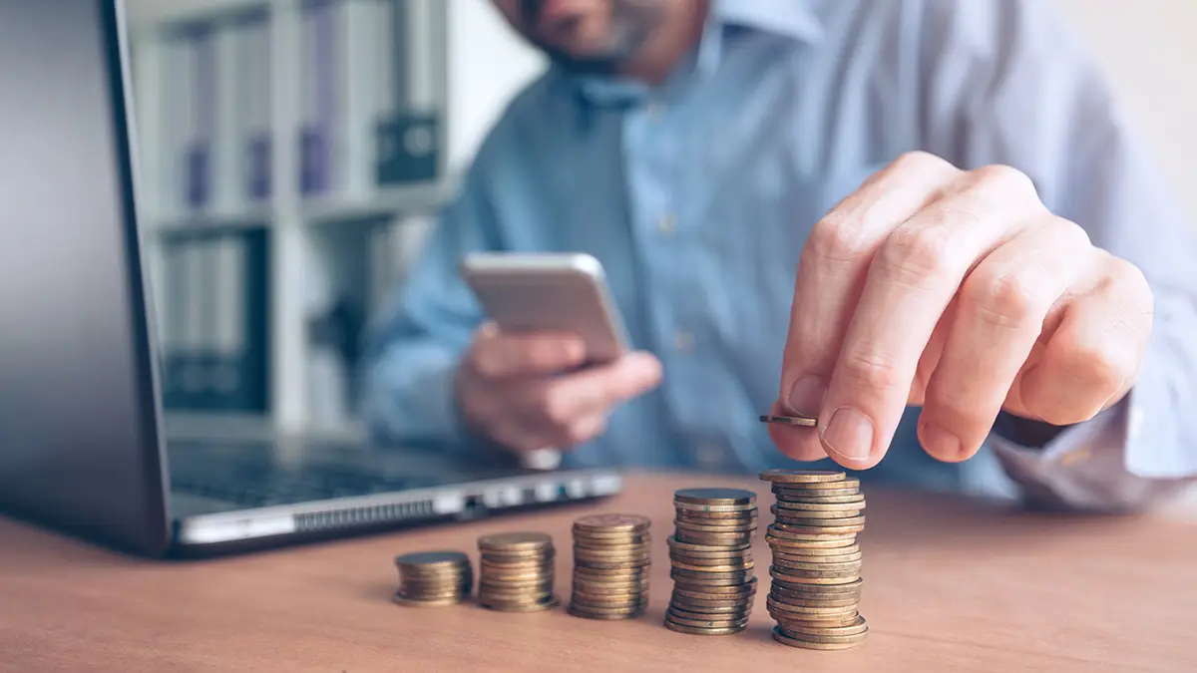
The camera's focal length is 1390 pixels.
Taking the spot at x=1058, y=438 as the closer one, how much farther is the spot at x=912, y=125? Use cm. approximately 36.9 cm
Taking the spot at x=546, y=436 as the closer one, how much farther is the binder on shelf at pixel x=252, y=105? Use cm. approximately 94.8 cm
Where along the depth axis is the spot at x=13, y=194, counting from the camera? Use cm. approximately 80.3 cm
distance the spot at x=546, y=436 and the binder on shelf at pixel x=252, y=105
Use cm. approximately 114.5 cm
